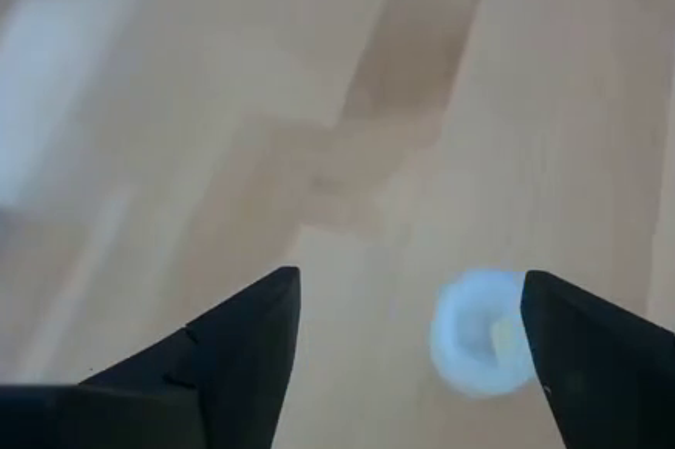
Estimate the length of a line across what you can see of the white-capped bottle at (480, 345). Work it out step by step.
Real size ≈ 4.7 cm
Edges: (472, 270), (486, 395)
Size in pixels = √((486 - 472)² + (395 - 270)²) = 126 px
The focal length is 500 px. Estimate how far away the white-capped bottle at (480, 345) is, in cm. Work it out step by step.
Distance from the camera = focal length · real size / size in pixels = 500 · 4.7 / 126 = 18.7 cm
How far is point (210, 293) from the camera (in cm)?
21.0
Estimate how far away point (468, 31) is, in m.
0.246
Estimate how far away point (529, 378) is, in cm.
17.9
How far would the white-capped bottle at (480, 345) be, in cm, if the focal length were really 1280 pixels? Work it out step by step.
Distance from the camera = focal length · real size / size in pixels = 1280 · 4.7 / 126 = 47.7 cm
